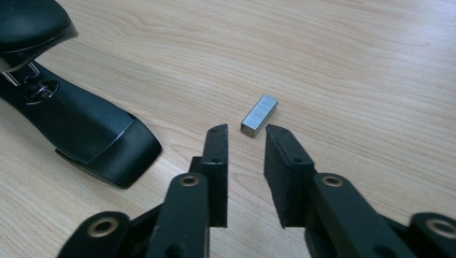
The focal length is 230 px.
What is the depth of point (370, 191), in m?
0.150
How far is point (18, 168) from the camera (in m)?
0.161
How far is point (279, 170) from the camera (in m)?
0.081
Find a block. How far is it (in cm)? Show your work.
Location: (258, 114)
Edge pixels: (251, 110), (266, 121)
Size in pixels = √((266 - 251)² + (121 - 110)²) = 19 px
Real size ≈ 1.4 cm
Depth = focal length · real size / size in pixels = 230 · 1.4 / 19 = 16.9 cm
